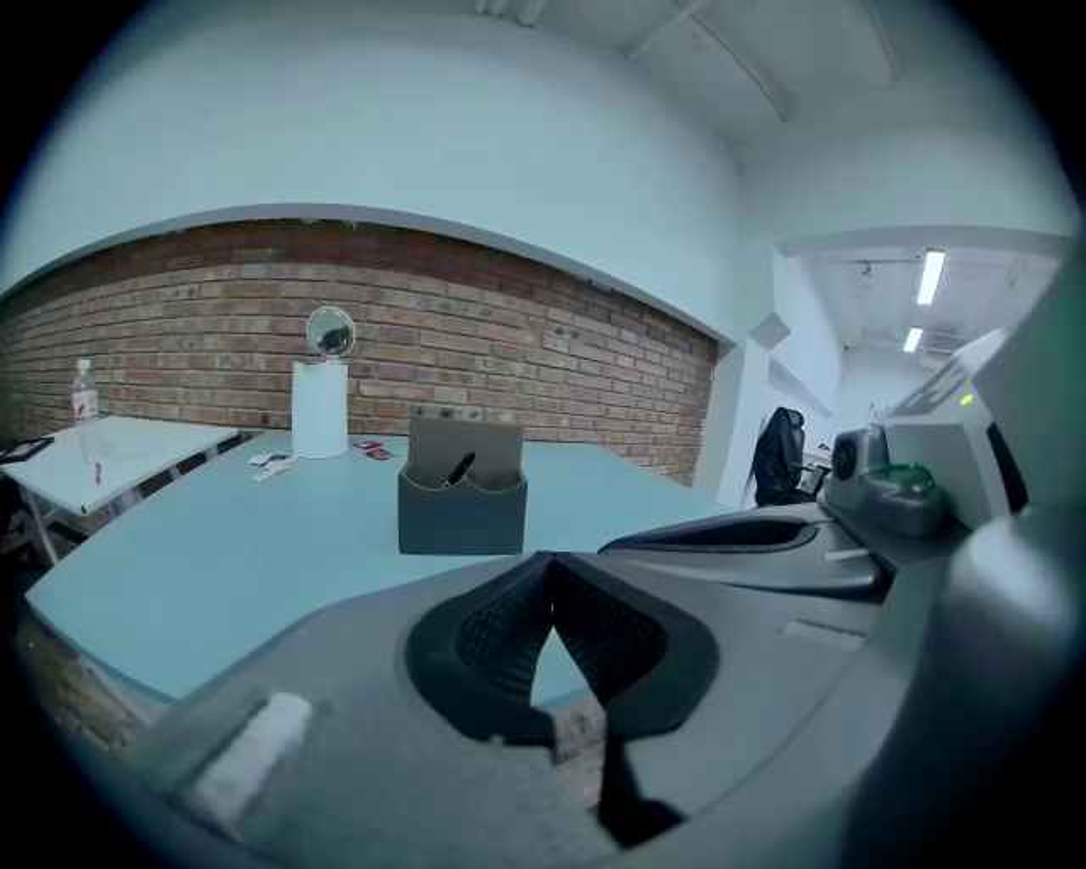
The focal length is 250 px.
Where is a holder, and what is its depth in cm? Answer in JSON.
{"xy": [462, 498], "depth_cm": 28.5}
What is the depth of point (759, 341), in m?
1.22
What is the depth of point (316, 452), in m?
0.46
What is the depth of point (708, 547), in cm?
8.2
